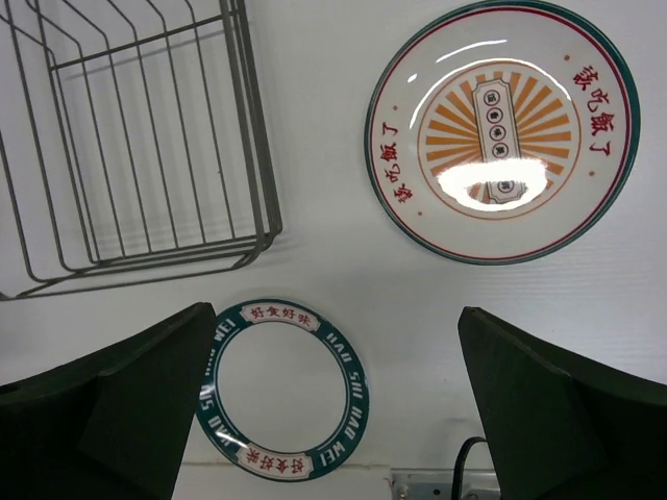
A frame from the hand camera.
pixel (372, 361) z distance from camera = 37.2 centimetres
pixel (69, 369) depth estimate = 8.8 centimetres
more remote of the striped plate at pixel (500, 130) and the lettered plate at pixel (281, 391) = The lettered plate
